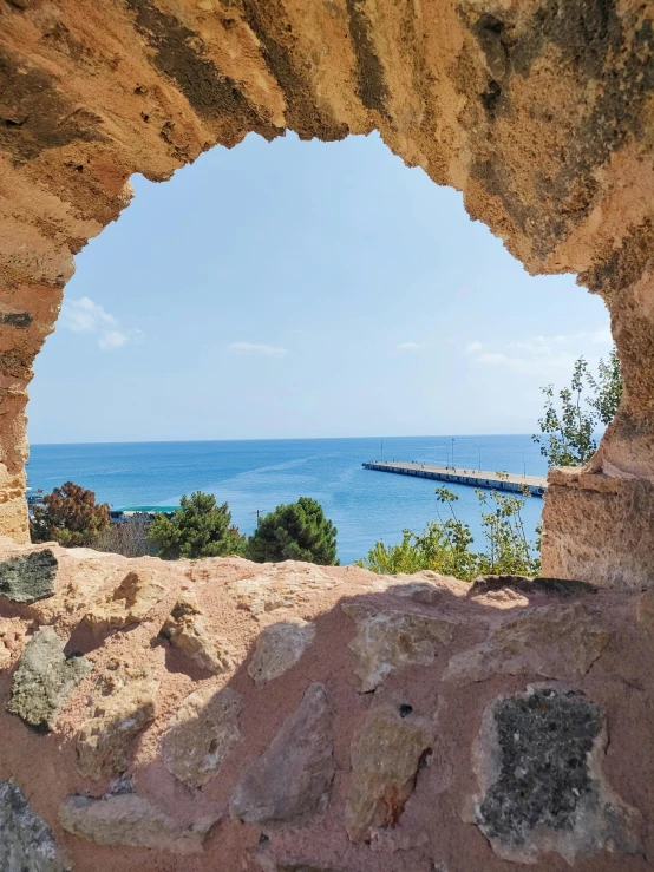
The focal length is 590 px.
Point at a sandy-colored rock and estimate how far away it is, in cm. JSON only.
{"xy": [536, 646], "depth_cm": 106.6}
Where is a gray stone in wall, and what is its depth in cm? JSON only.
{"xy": [45, 679], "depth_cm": 121.3}
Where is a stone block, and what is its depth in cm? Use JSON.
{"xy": [292, 768], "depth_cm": 102.6}
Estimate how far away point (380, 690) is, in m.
1.075
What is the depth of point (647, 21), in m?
0.909
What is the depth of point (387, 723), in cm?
102.9
